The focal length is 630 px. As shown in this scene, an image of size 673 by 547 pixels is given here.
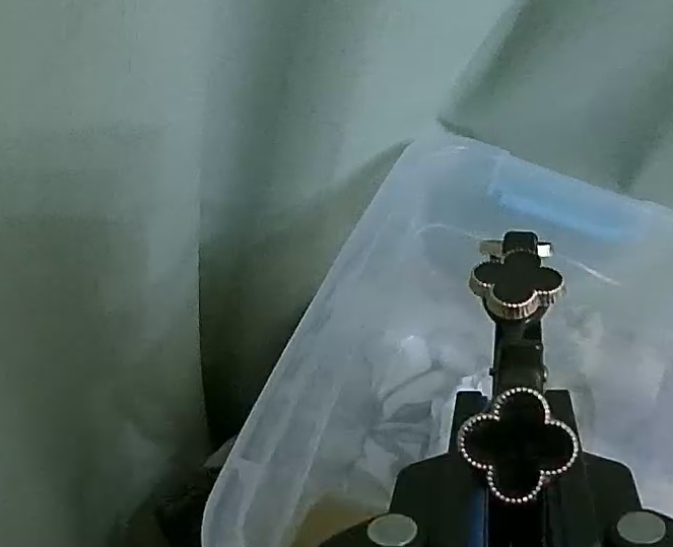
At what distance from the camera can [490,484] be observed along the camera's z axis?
0.090 metres

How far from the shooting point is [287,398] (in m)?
0.234

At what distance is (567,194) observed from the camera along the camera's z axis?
36.4 centimetres

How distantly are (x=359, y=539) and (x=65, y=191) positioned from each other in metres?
0.239

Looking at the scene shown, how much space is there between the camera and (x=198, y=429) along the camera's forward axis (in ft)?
1.658

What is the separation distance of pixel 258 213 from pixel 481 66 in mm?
186

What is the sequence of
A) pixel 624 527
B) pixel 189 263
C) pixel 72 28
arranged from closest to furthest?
pixel 624 527 < pixel 72 28 < pixel 189 263

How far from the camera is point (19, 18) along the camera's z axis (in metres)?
0.196

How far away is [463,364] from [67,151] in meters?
0.315

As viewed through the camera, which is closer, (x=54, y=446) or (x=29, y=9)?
(x=29, y=9)

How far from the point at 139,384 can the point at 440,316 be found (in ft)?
0.751

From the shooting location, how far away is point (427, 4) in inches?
12.95

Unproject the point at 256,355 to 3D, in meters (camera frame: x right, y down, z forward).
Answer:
(-0.069, 0.068, 0.517)

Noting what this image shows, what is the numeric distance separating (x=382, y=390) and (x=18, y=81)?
0.309 meters

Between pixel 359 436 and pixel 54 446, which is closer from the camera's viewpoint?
pixel 54 446

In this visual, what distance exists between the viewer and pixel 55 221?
0.275 m

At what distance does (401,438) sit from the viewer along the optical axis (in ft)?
1.325

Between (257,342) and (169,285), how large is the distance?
137mm

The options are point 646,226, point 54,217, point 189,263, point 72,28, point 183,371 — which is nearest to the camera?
point 72,28

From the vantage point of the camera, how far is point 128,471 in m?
0.419

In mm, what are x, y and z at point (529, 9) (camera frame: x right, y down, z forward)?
(118, -171, 361)

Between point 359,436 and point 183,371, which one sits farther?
point 183,371

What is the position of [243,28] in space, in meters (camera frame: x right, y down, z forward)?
(-0.063, -0.146, 0.358)
